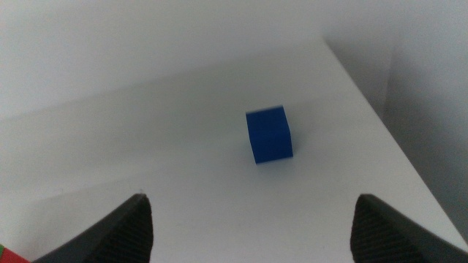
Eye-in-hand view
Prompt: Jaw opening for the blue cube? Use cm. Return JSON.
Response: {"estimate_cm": 4.7}

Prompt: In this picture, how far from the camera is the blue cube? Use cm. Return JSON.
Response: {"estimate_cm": 40.3}

